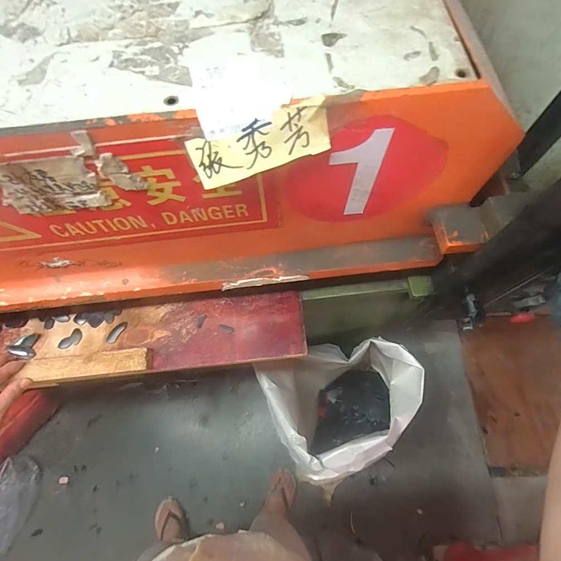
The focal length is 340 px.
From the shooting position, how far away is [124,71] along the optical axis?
9.72 inches

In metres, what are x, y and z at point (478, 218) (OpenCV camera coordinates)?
(0.215, -0.067, 0.371)

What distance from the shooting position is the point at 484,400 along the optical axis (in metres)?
1.267

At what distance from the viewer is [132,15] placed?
26.7 cm

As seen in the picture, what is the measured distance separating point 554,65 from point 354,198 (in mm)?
289

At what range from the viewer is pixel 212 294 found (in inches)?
20.73

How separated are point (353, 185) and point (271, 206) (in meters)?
0.081

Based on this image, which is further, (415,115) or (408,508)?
(408,508)

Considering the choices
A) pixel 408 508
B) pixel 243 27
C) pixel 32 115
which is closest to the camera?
pixel 32 115

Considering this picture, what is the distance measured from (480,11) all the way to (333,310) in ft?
1.850

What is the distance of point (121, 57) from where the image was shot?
0.824ft

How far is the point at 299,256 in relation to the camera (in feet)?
1.439

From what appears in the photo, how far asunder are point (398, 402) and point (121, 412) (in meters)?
1.071

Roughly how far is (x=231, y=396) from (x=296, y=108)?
1.243 meters

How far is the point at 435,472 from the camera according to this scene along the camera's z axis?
1.173 metres

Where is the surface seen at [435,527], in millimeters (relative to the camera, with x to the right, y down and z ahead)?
(511, 812, 1121)

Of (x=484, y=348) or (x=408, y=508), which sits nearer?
(x=408, y=508)

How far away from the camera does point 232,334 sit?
0.504 metres

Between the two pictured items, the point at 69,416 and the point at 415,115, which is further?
the point at 69,416

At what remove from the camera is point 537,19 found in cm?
39.7

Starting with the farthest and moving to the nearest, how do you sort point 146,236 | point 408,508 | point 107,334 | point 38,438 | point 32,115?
point 38,438
point 408,508
point 107,334
point 146,236
point 32,115

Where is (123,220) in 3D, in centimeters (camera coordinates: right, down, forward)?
(-15.3, -5.8, 33.2)

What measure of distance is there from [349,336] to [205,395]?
724 millimetres
